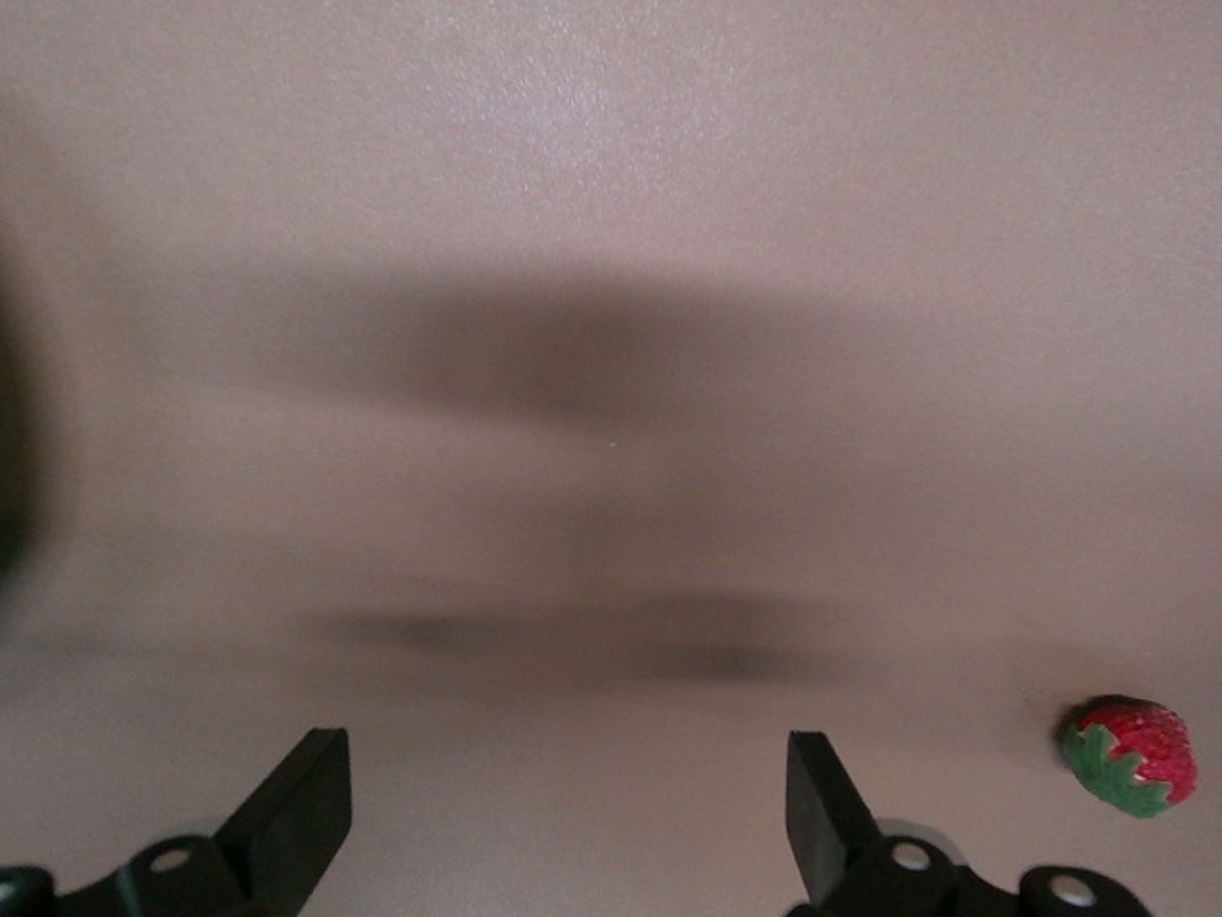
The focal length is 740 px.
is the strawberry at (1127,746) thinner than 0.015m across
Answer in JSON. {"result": false}
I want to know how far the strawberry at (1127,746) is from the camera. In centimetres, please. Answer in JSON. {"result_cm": 21.5}
